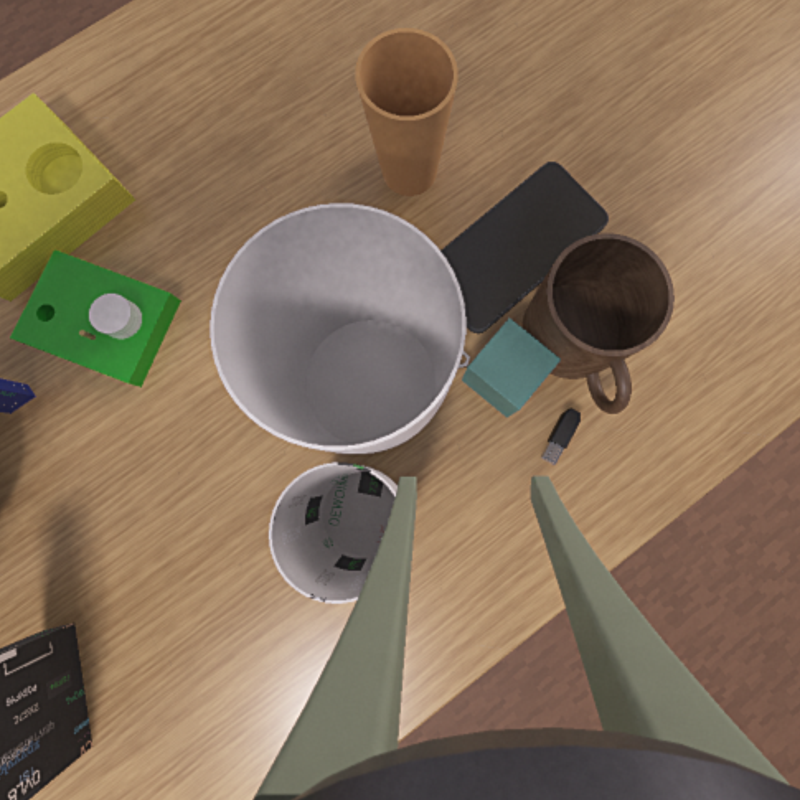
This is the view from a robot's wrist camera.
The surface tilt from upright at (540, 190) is 90°.
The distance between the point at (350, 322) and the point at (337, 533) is 0.169 meters.
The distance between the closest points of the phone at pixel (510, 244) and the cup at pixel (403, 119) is 0.050 meters.
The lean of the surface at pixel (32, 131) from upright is 90°.
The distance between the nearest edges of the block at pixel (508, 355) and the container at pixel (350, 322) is 0.015 meters.
